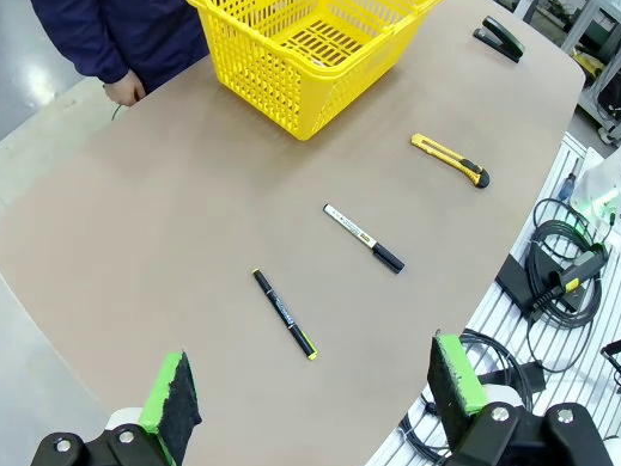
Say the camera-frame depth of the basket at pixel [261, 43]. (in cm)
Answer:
47.6 centimeters
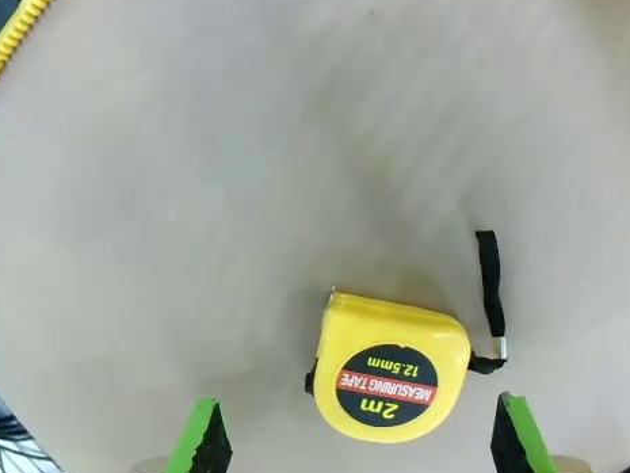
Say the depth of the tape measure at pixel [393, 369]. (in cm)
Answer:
17.8 centimeters
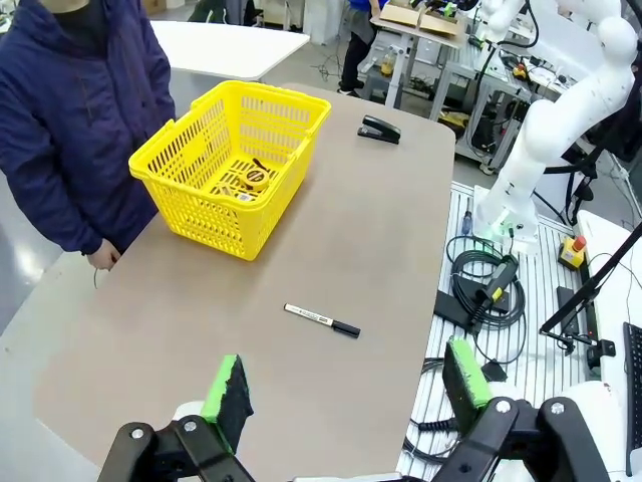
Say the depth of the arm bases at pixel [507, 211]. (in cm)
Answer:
94.2 centimeters
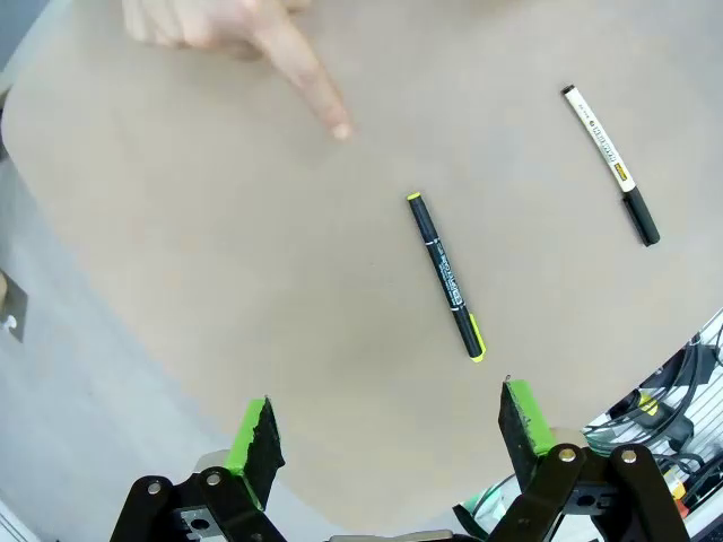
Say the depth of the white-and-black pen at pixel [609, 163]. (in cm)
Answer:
25.1 centimeters
